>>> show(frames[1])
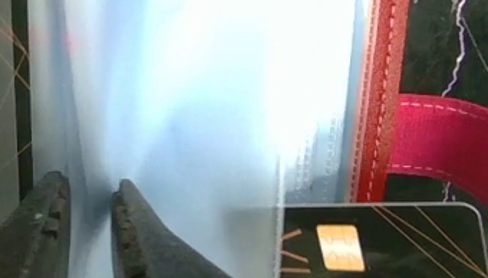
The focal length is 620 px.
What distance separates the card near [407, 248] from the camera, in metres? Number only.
0.137
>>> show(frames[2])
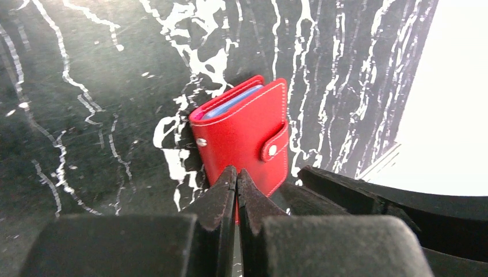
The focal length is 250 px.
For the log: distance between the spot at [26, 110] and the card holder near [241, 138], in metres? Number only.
0.114
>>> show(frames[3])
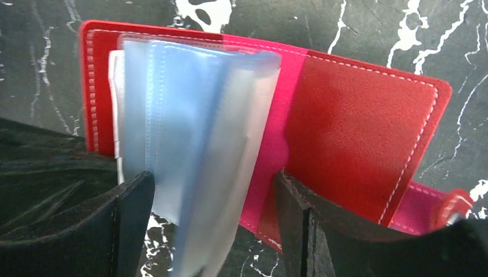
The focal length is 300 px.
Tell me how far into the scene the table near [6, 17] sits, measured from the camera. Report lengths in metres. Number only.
0.162
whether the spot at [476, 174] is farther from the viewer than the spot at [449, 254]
yes
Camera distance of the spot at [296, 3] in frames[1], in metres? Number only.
0.142
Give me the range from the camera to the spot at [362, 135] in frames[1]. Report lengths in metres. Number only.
0.160
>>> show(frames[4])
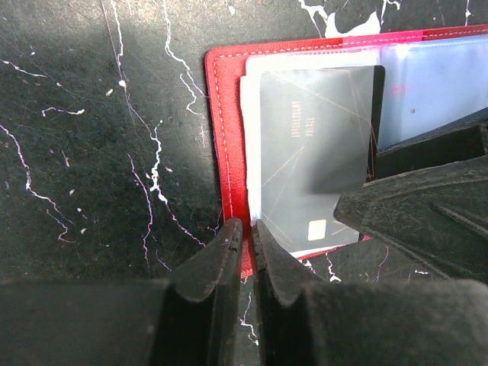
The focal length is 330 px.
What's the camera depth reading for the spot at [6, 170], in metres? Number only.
0.114
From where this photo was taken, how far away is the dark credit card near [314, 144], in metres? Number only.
0.143
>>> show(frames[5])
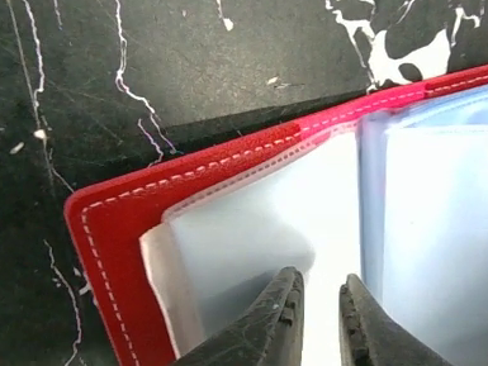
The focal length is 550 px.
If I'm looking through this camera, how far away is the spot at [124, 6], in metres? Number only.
0.121
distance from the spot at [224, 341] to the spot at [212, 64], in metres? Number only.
0.067
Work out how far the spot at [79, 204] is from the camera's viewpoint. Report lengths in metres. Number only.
0.126
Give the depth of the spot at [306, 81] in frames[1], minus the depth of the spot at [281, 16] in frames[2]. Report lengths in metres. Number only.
-0.039
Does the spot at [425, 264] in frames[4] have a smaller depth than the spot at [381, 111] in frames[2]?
yes
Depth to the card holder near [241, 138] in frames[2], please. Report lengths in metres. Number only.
0.171
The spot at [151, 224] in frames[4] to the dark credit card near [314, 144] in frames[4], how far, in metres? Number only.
0.077
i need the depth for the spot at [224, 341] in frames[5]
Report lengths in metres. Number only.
0.093
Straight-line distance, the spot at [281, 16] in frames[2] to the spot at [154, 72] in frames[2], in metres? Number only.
0.109
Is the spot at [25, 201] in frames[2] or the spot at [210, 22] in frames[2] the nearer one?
spot at [25, 201] in frames[2]
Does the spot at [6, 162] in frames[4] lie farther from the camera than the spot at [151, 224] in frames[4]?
no
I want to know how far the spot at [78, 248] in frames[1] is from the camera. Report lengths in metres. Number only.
0.146
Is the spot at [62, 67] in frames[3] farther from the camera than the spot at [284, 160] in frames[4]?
yes
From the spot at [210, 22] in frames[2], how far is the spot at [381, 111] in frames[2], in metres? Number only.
0.380
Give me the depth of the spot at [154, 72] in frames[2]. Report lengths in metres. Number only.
0.137
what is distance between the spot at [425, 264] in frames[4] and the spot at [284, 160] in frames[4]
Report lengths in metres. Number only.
0.067
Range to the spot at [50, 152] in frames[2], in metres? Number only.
0.116
